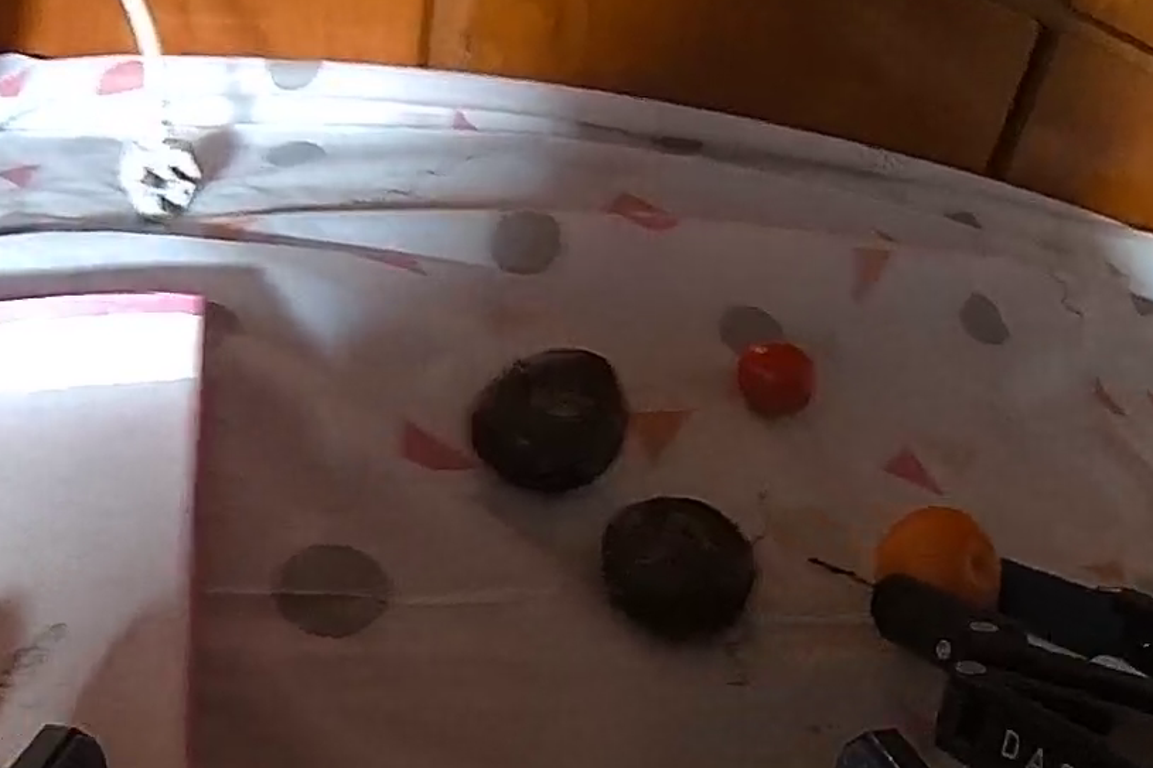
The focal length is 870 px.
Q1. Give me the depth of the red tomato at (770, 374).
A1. 298 mm.

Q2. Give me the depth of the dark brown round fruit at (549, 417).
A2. 249 mm.

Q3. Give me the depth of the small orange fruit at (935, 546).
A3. 215 mm.

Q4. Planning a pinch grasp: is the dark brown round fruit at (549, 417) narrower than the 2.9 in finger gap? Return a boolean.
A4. True

